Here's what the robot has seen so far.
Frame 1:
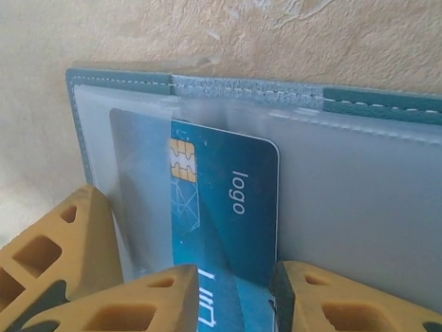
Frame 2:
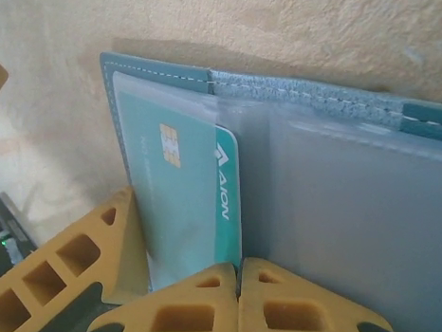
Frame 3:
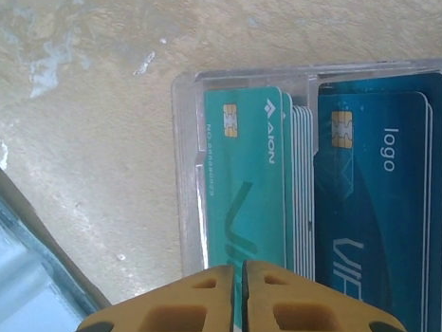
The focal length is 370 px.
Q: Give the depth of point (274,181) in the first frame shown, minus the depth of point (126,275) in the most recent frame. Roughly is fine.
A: -86 millimeters
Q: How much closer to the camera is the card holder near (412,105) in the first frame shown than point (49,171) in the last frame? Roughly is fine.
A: 104 millimeters
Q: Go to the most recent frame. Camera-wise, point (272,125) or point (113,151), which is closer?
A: point (272,125)
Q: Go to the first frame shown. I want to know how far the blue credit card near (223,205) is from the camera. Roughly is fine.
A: 99 millimeters
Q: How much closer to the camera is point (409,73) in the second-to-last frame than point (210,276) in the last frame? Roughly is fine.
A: 27 millimeters
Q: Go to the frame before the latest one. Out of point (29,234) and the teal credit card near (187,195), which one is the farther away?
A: point (29,234)
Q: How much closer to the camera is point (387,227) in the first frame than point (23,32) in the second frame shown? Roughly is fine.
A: 122 millimeters
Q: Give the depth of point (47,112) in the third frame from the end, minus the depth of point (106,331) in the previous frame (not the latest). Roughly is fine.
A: 101 millimeters
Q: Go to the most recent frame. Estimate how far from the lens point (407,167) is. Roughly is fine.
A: 92 millimeters
